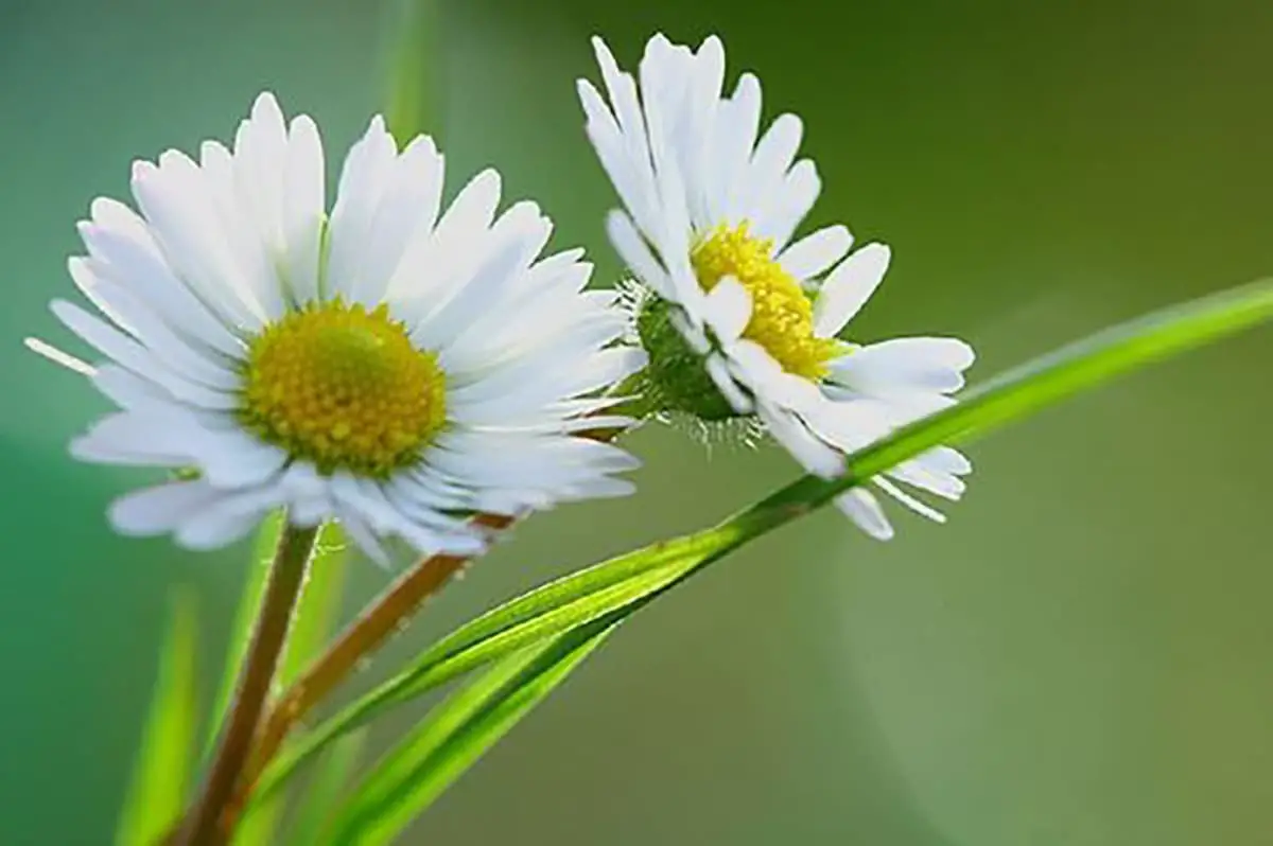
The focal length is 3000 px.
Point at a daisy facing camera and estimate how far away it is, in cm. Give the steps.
Pixel: (342, 348)
Edge pixels: (56, 301), (626, 419)
Size in the image = √((626 - 56)² + (419 - 301)²) = 582 px
True size ≈ 2.2 cm
Distance from the camera = focal length × true size / size in the image = 3000 × 2.2 / 582 = 11.3 cm
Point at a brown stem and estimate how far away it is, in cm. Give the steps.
Pixel: (355, 649)
Edge pixels: (222, 821), (618, 412)
Size in the image = √((618 - 222)² + (821 - 412)²) = 569 px
True size ≈ 2.2 cm
Distance from the camera = focal length × true size / size in the image = 3000 × 2.2 / 569 = 11.6 cm
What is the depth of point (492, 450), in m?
0.112
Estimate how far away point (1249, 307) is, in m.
0.109
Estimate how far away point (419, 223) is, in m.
0.116
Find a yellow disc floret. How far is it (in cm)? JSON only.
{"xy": [343, 388], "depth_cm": 11.6}
